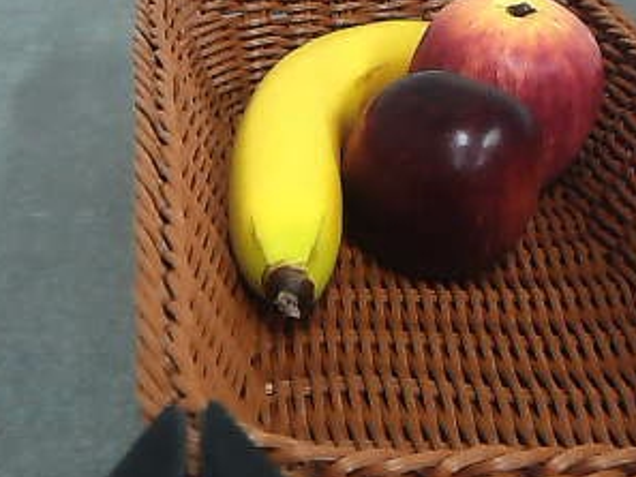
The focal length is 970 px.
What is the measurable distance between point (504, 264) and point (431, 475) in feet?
0.532

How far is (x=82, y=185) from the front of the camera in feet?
1.273

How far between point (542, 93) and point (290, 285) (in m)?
0.125

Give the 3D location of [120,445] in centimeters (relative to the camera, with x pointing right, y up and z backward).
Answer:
(-5.6, -5.9, -27.5)

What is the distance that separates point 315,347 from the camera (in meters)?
0.304

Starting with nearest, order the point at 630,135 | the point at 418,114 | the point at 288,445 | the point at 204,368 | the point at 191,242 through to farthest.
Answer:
the point at 288,445, the point at 204,368, the point at 191,242, the point at 418,114, the point at 630,135

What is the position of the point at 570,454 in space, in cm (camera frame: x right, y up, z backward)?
(5.0, -4.3, -20.5)

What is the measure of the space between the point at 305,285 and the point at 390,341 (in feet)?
0.141

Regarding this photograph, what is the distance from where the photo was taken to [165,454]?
4.16 inches

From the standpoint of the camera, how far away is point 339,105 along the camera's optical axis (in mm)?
358

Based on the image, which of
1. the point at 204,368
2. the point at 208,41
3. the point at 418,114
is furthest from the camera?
the point at 208,41

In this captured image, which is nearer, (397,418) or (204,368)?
(204,368)

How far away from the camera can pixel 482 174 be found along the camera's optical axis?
309 mm

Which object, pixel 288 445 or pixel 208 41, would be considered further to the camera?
pixel 208 41

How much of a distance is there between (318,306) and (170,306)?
0.102m

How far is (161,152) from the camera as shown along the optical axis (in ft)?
0.949

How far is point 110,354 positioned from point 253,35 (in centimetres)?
18.1

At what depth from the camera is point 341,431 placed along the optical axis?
0.909 feet

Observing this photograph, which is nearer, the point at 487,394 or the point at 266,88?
the point at 487,394

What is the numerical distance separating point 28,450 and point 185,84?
0.499ft

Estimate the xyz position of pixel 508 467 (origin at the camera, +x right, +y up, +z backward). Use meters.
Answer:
(0.037, -0.045, -0.201)

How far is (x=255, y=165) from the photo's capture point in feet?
1.027

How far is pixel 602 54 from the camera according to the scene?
0.396 meters
